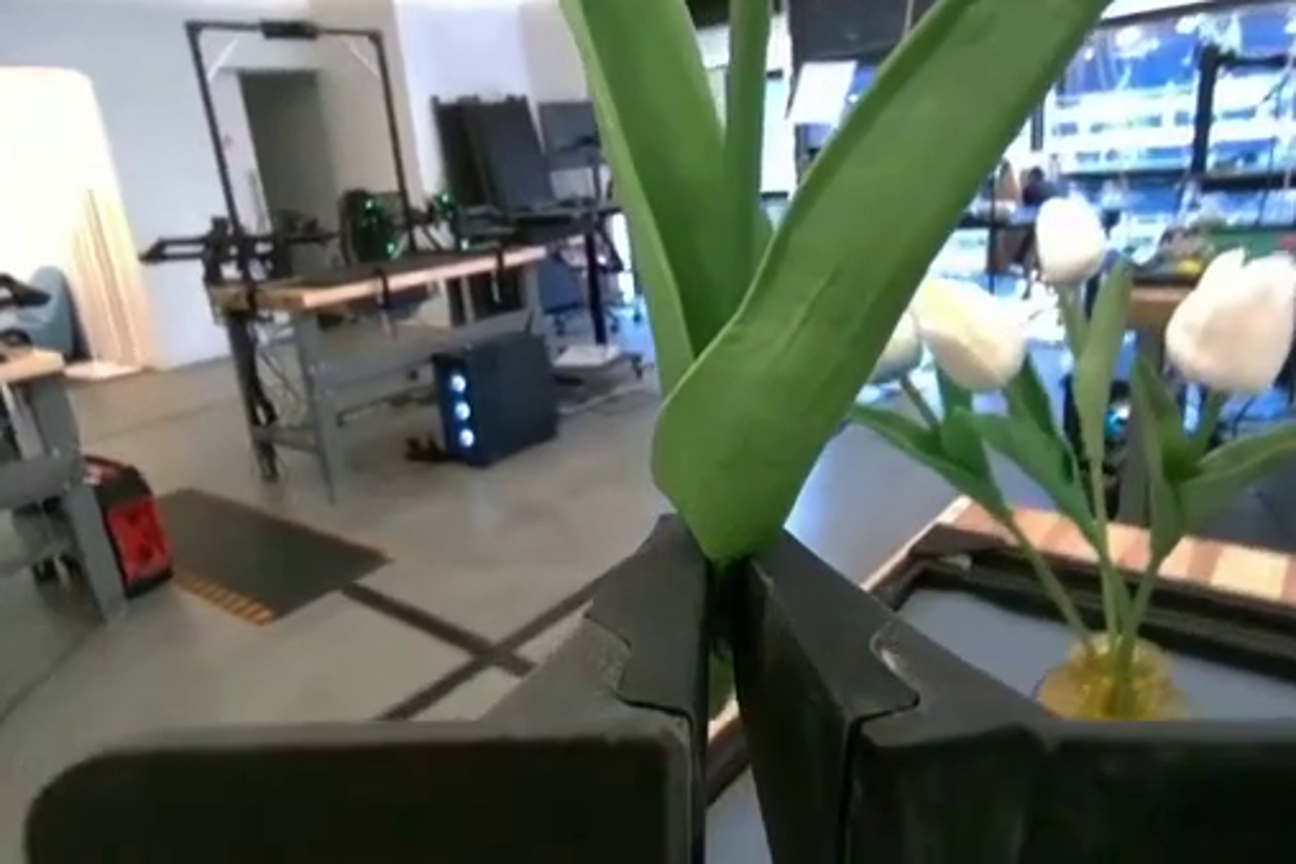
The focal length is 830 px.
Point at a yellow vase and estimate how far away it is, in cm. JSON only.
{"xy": [1080, 688], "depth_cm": 41.0}
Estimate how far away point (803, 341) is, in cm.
8.6
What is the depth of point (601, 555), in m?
2.671
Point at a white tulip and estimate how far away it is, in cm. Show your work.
Location: (1233, 323)
Endpoints: (1224, 389), (1239, 249)
Size in pixels = sqrt((1239 - 1224)^2 + (389 - 249)^2) = 141 px
Actual size ≈ 4.3 cm
Distance = focal length * actual size / size in pixels = 830 * 4.3 / 141 = 25.3 cm
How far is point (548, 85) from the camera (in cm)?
523.1
